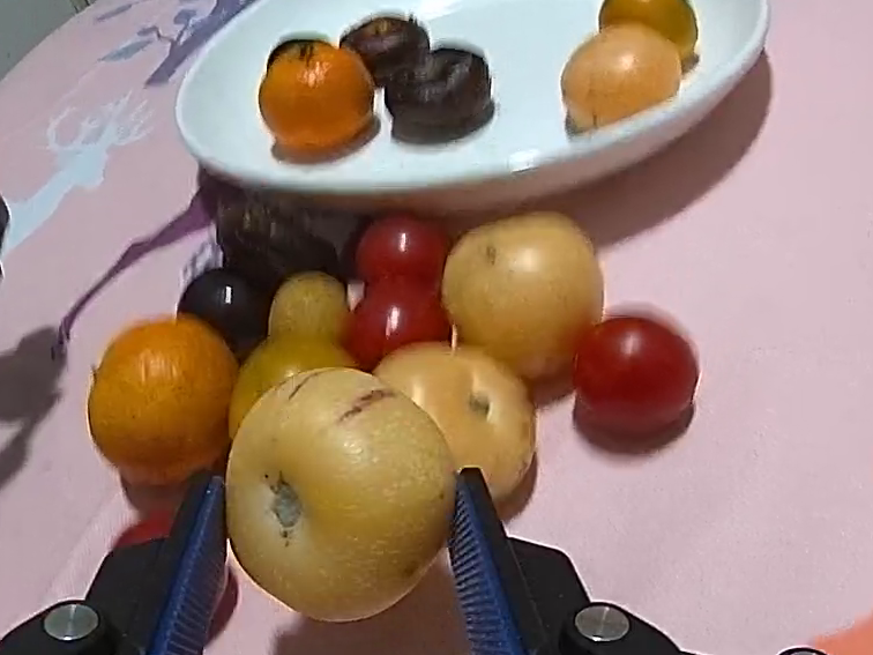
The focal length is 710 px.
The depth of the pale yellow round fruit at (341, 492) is 11cm.
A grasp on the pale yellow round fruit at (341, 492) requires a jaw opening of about 4cm.
